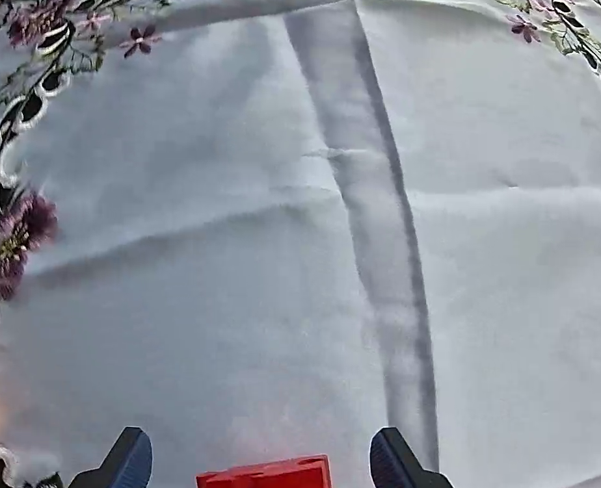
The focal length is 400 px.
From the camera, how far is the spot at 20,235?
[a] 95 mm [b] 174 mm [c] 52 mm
[b] 174 mm
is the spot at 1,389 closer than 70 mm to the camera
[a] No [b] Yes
[a] No
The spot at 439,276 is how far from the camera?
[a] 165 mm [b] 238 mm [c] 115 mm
[a] 165 mm
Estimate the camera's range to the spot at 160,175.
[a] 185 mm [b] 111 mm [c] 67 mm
[a] 185 mm
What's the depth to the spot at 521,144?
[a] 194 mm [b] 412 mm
[a] 194 mm
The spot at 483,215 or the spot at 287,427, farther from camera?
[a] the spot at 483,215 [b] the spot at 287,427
[a] the spot at 483,215
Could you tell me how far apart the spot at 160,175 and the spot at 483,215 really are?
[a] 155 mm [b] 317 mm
[a] 155 mm
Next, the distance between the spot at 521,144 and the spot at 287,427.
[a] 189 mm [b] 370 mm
[a] 189 mm
